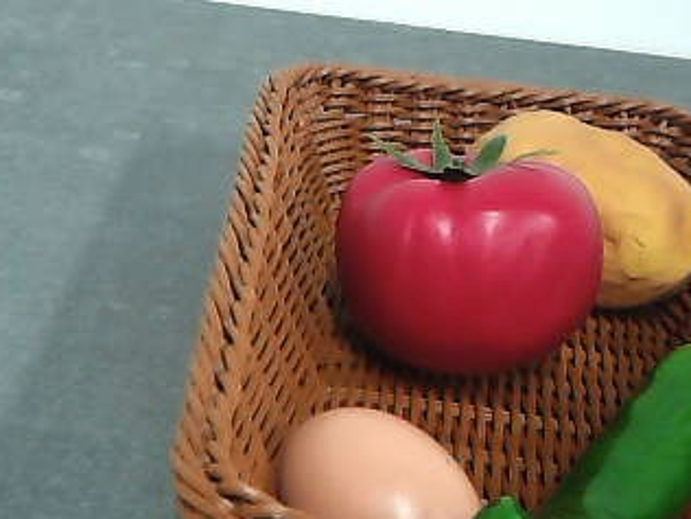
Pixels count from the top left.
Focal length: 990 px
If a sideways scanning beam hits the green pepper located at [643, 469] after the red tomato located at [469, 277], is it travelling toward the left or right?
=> right
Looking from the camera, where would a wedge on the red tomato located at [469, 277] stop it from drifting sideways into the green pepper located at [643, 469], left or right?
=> right
